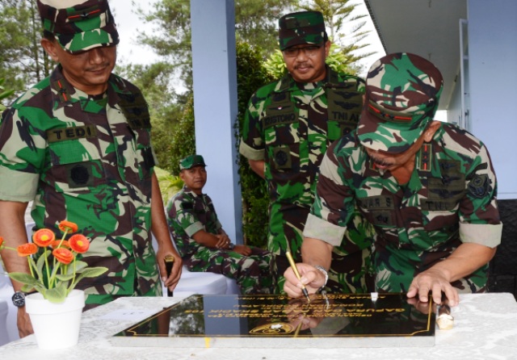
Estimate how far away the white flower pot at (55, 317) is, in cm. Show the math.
Edges: (71, 290), (71, 347)
Real size ~ 13.1 cm
Apparent size = 347 - 290 = 57 px
Focal length ~ 680 px
Distance = focal length * real size / apparent size = 680 * 13.1 / 57 = 156.3 cm
